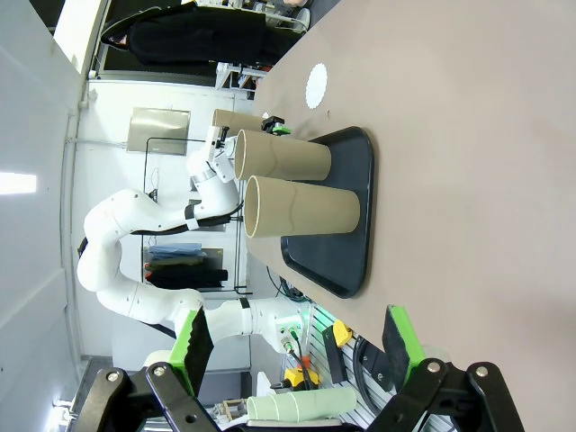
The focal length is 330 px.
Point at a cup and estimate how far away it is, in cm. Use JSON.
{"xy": [281, 207], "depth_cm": 42.1}
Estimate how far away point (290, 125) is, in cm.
76.1
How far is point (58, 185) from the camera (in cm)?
324.1
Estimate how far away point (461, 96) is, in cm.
29.7
